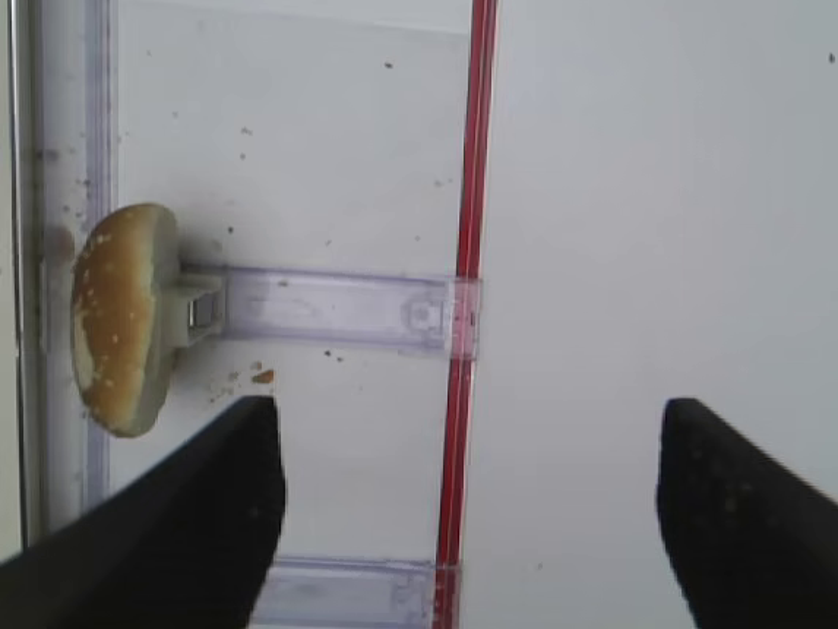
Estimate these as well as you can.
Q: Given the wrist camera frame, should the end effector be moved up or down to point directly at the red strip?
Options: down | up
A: up
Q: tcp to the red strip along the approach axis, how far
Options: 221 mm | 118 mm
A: 221 mm
